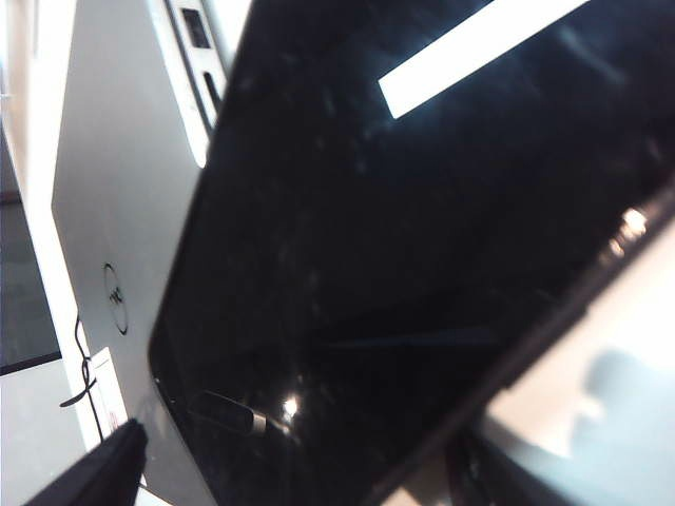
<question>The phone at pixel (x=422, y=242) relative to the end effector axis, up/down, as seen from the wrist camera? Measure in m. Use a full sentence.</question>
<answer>The tool-frame vertical offset from the gripper line to the phone at pixel (x=422, y=242) comes out to 0.039 meters up.</answer>
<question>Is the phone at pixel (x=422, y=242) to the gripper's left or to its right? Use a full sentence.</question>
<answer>Measured against the claw, the phone at pixel (x=422, y=242) lies right.</answer>
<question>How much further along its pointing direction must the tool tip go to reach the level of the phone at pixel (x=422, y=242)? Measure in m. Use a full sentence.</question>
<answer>Along the gripper's pointing direction, the phone at pixel (x=422, y=242) lies ahead of the fingertips by 0.010 meters.</answer>
